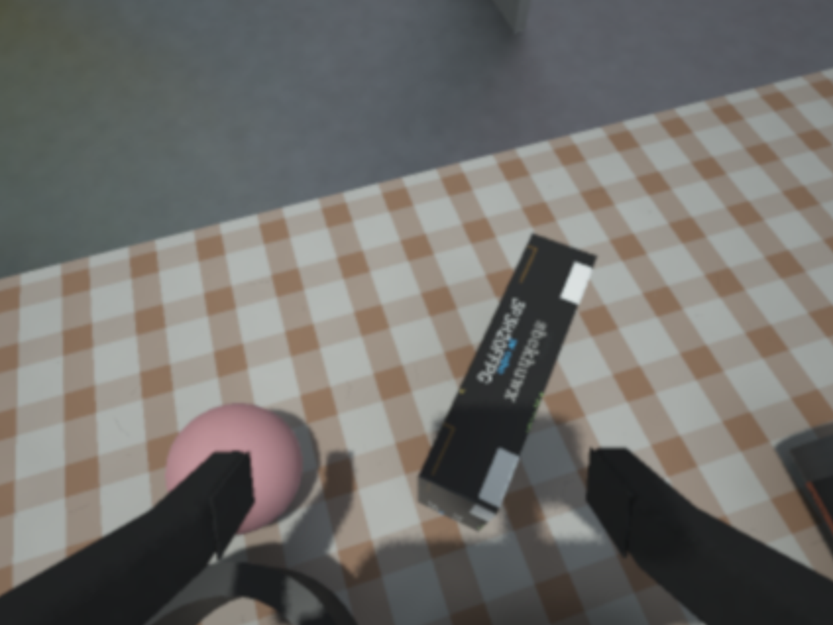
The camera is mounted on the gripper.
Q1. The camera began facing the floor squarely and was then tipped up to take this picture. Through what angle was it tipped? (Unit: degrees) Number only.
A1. 30

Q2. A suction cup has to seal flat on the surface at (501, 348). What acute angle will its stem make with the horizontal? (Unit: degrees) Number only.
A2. 90

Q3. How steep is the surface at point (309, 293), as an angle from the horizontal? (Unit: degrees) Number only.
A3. 0

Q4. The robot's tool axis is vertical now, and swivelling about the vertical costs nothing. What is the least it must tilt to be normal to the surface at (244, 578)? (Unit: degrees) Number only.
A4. 0

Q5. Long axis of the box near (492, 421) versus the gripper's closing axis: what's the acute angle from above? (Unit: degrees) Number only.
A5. 64

